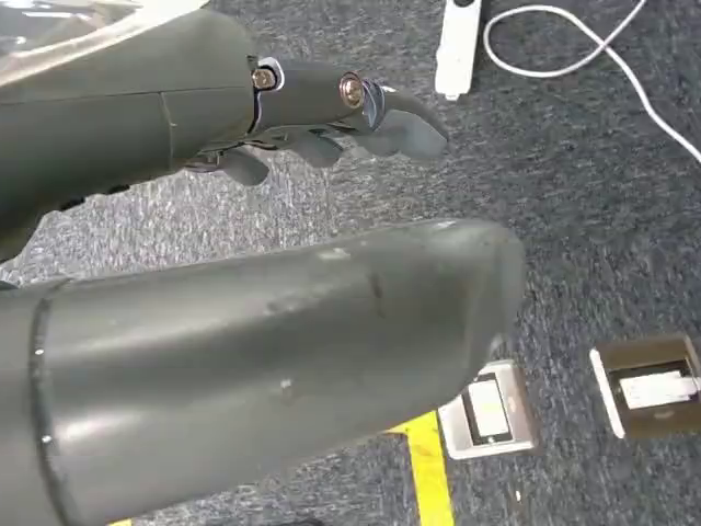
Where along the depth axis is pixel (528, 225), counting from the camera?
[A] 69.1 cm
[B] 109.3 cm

[A] 69.1 cm

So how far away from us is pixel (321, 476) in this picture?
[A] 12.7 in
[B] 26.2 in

[B] 26.2 in

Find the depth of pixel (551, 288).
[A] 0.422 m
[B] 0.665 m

[B] 0.665 m

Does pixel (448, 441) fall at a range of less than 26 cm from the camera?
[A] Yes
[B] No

[B] No

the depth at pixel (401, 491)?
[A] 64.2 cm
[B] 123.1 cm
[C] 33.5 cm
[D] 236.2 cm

[A] 64.2 cm

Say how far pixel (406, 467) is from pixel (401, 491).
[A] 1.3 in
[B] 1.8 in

[A] 1.3 in

